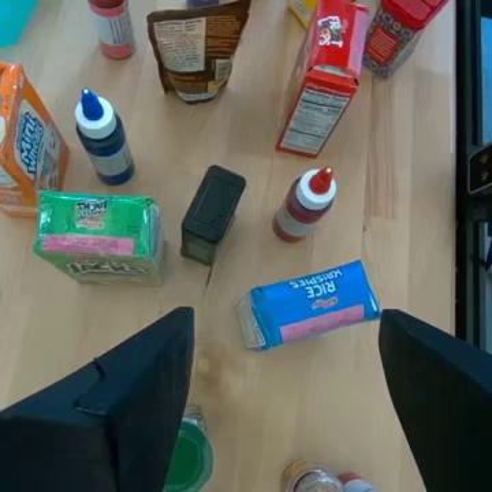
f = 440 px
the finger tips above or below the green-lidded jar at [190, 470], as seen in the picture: above
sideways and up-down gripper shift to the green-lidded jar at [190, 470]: left 42 mm, down 150 mm
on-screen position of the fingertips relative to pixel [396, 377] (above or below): above
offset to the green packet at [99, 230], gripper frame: left 98 mm, down 24 mm, forward 158 mm
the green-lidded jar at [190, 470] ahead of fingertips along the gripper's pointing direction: 98 mm
